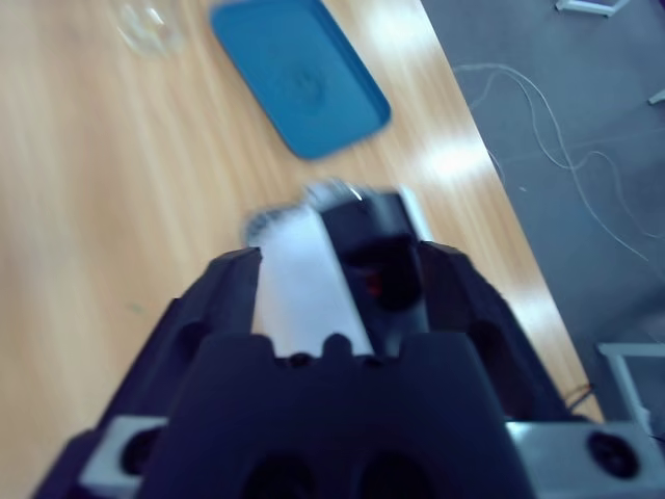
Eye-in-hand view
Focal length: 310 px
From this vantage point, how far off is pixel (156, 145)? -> roughly 33.8cm
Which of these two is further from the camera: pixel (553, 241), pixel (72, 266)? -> pixel (553, 241)
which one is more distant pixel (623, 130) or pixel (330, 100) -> pixel (623, 130)
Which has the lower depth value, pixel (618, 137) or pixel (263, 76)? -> pixel (263, 76)
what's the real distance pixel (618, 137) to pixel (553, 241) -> roughly 112.1cm
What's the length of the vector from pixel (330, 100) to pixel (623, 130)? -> roughly 261.1cm
